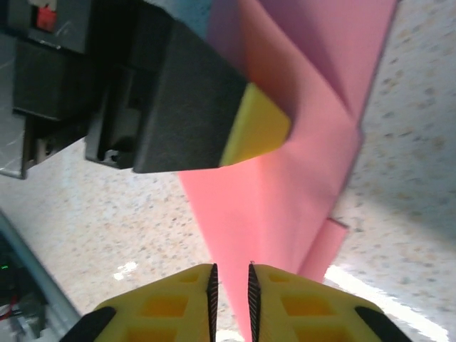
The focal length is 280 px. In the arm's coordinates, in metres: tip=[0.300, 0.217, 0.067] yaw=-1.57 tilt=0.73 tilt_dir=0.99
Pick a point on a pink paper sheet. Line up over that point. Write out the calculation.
Pink paper sheet: at (309, 53)
Where the gripper would land: (303, 234)
Offset right in the picture ~ 0.003 m
Offset up in the picture ~ 0.087 m
Picture right, in the arm's axes = (cos(yaw), sin(yaw)) = (cos(-1.57), sin(-1.57)) = (0.001, -1.000)
Picture up, in the arm's axes = (-sin(yaw), cos(yaw)) = (1.000, 0.001)
Move = offset right * picture right + offset up * picture up = 0.003 * (0.001, -1.000) + 0.087 * (1.000, 0.001) = (0.087, -0.003) m
Goal = tip + move = (0.300, 0.217) + (0.087, -0.003) = (0.387, 0.214) m
Length of the move = sqrt(0.087**2 + (-0.003)**2) = 0.087 m
Already lined up (within 0.02 m)? 0.087 >= 0.02, so no
